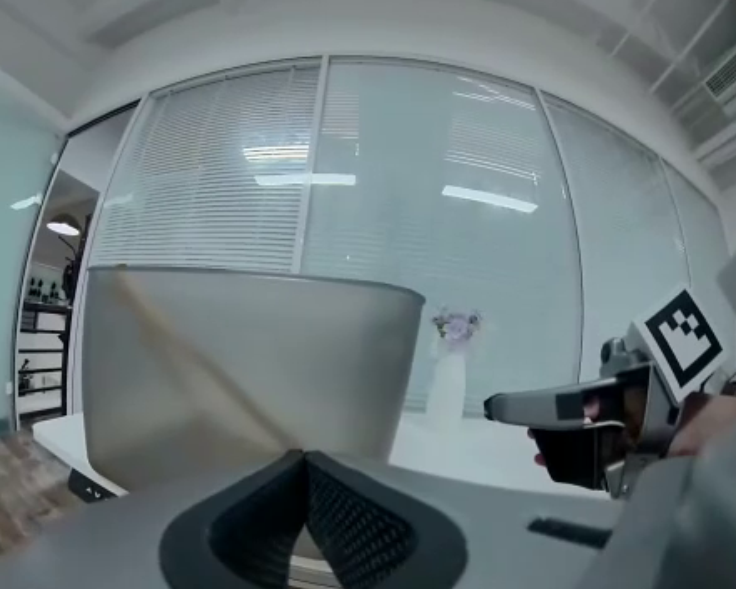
[request] which one is more distant point column 269, row 389 or point column 361, row 473
[reply] Point column 269, row 389.
[request] i need the depth for point column 359, row 416
[reply] 14.6 cm.
[request] Depth to point column 454, row 354, please.
[reply] 62.0 cm.
[request] What's the range from the camera to point column 379, row 352?
[reply] 15.5 cm.
